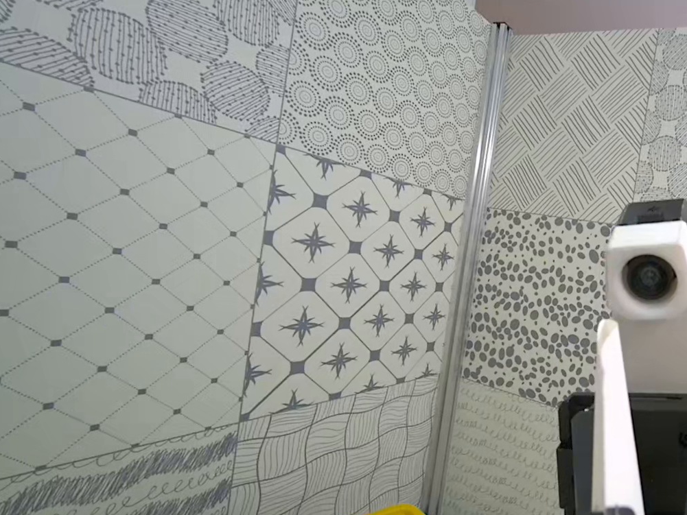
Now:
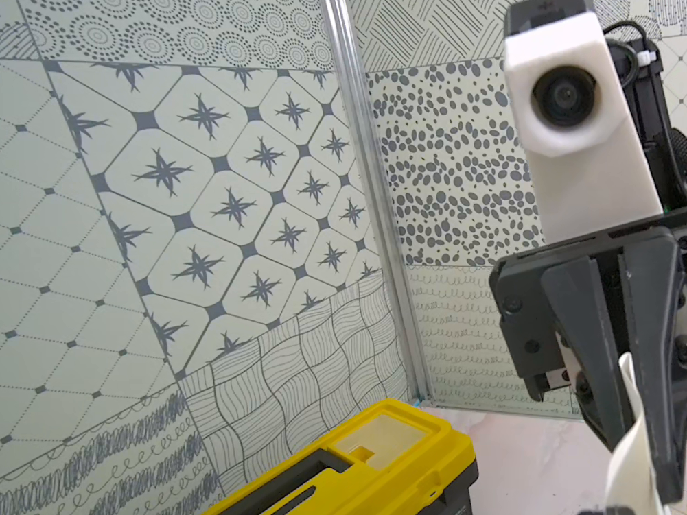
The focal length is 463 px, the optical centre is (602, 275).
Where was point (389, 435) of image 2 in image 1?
out of view
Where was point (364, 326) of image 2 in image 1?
[405, 424]
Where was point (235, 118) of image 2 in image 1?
[380, 216]
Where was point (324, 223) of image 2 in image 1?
[409, 318]
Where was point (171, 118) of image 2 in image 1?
[337, 204]
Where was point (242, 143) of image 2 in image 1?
[377, 236]
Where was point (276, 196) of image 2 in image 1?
[383, 285]
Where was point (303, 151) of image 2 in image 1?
[418, 254]
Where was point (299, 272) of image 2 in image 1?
[374, 355]
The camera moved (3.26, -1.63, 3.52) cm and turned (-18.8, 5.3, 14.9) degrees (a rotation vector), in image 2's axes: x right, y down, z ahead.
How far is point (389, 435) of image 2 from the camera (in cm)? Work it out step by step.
Same point in image 1: out of view, so can't triangulate
Depth: about 58.1 cm
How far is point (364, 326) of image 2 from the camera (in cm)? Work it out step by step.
Same point in image 1: (405, 424)
Lens distortion: small, but non-square pixels can throw off triangulation
Depth: about 88.3 cm
